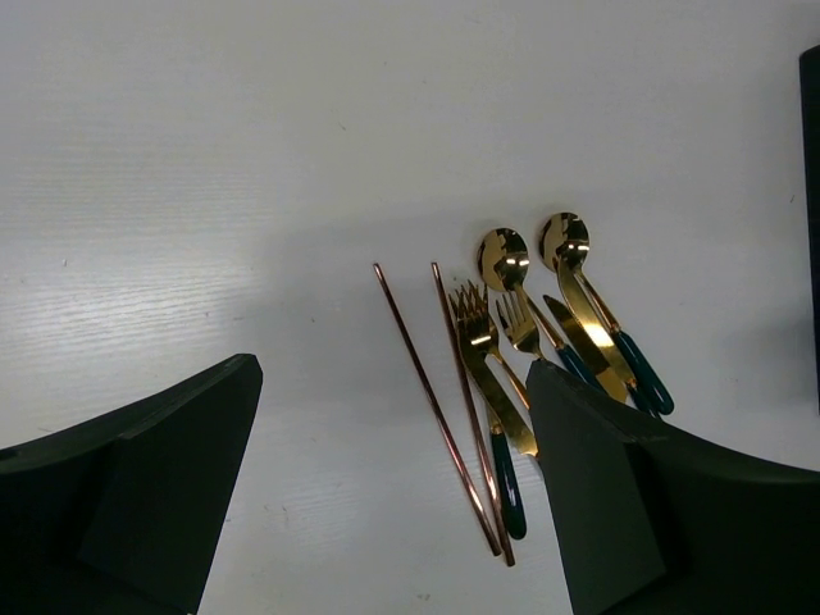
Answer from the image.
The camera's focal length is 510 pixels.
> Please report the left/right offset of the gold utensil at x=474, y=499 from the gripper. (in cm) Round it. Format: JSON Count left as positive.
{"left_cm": -5}
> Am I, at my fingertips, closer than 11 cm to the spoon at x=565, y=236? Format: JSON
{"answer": false}
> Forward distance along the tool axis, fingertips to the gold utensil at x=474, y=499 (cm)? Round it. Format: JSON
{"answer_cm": 4}
